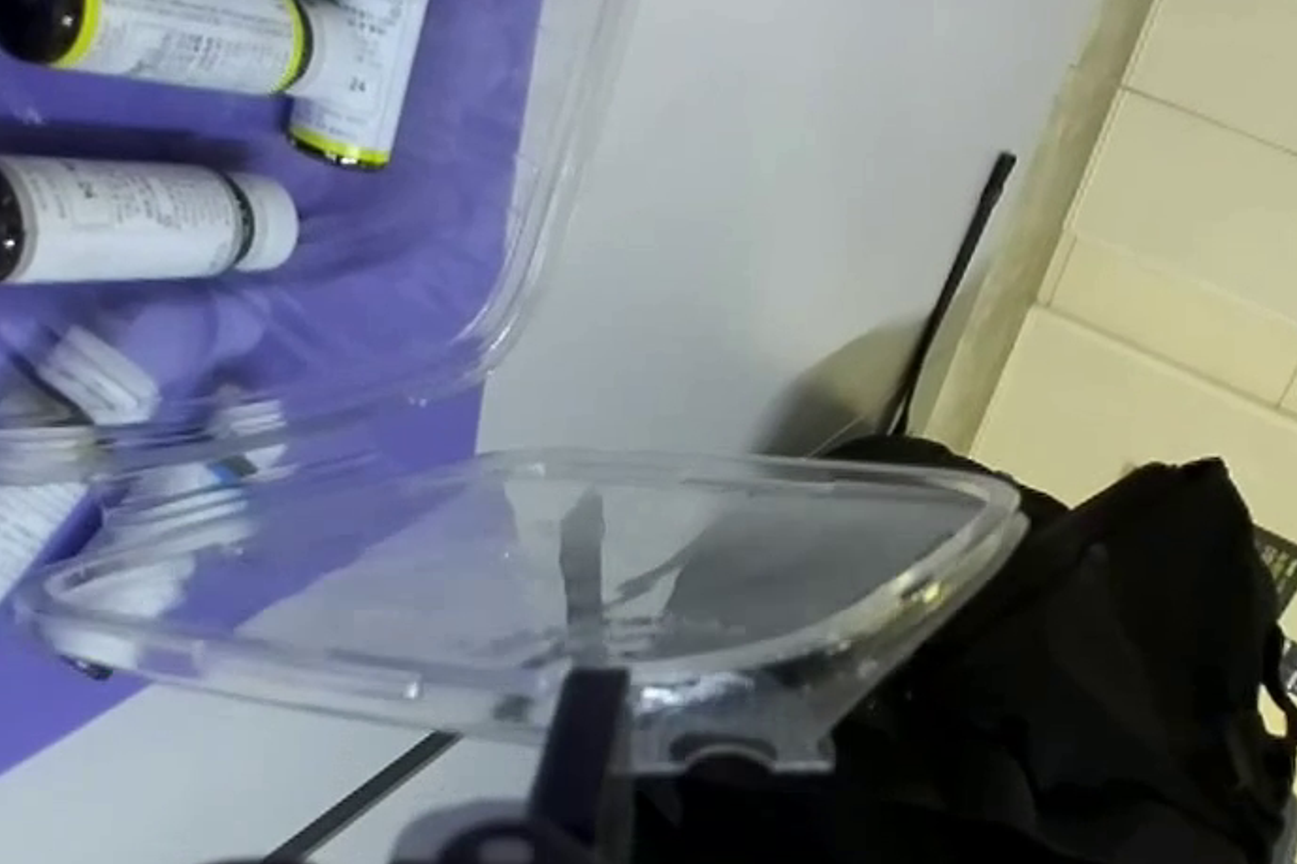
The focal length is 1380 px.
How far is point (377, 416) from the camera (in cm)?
42.7
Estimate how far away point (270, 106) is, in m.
0.324
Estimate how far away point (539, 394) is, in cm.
52.2
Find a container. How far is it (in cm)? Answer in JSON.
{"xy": [390, 304], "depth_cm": 40.6}
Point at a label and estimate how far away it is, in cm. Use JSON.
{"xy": [189, 25], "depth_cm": 26.5}
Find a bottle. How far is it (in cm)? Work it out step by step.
Location: (46, 219)
Edge pixels: (115, 162), (115, 279)
Size in the image = 279 - 162 = 117 px
True size ~ 2.3 cm
Distance from the camera = focal length * true size / size in the image = 1380 * 2.3 / 117 = 27.1 cm
